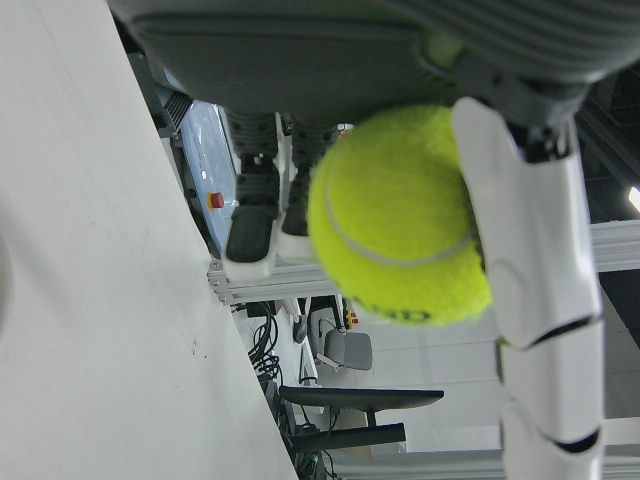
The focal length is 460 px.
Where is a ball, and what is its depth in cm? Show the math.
Location: (392, 229)
Edges: (368, 119), (413, 323)
Apparent size = sqrt((413 - 368)^2 + (323 - 119)^2) = 209 px
True size: about 4.6 cm
Depth = focal length * true size / apparent size = 460 * 4.6 / 209 = 10.1 cm
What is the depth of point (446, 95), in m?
0.096
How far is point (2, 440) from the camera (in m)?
0.300
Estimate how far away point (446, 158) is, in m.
0.097
